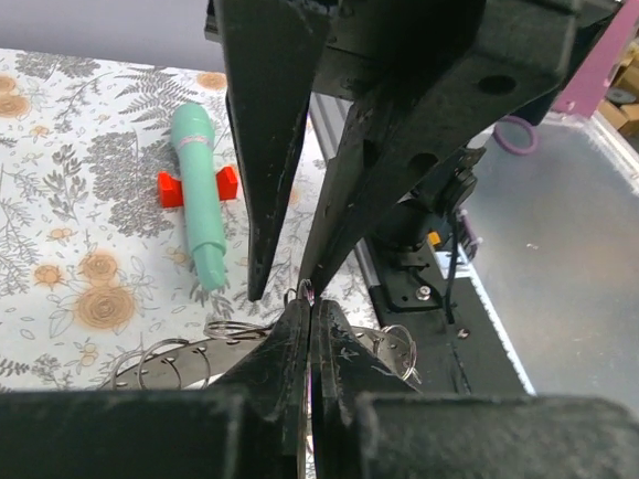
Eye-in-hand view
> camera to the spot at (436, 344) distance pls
Close to 438 millimeters.
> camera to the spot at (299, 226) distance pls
Close to 499 millimeters.
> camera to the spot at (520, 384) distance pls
Close to 431 millimeters.
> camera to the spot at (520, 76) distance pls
Close to 89 millimeters.
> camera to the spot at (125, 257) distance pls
Close to 418 millimeters.
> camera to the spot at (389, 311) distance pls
Close to 451 millimeters.
